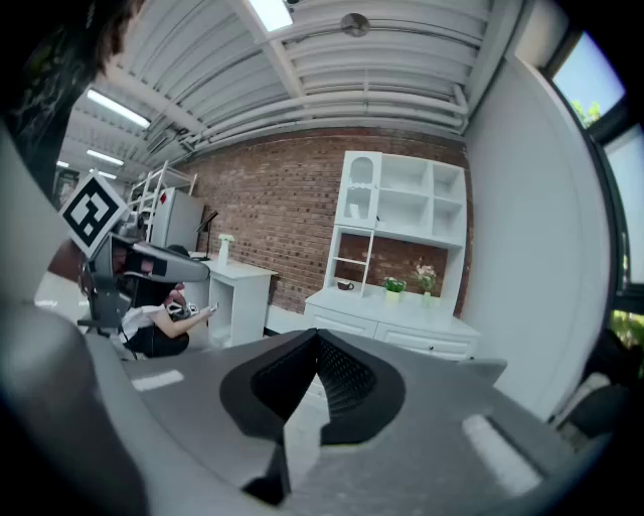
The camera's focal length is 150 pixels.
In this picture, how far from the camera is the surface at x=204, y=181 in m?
2.07 m.
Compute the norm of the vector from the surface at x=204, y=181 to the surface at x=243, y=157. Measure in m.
0.89 m.
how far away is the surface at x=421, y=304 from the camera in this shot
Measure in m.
1.06 m.
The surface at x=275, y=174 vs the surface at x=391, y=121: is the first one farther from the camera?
Yes.
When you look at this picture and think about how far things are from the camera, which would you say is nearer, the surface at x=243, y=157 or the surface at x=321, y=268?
The surface at x=321, y=268.
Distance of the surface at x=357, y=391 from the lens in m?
0.06 m.
